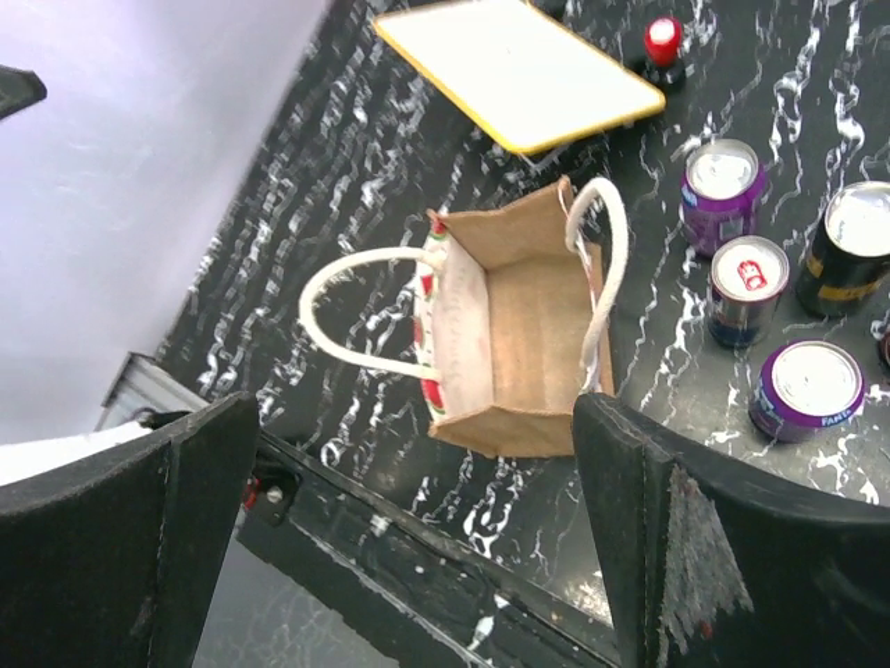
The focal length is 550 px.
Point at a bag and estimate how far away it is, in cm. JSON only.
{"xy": [511, 344], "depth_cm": 60.3}
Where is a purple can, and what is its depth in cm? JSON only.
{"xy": [811, 388], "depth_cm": 37.8}
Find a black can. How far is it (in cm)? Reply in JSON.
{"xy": [844, 267], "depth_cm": 38.6}
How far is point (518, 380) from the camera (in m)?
0.590
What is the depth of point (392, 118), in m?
0.776
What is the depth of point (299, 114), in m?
0.862
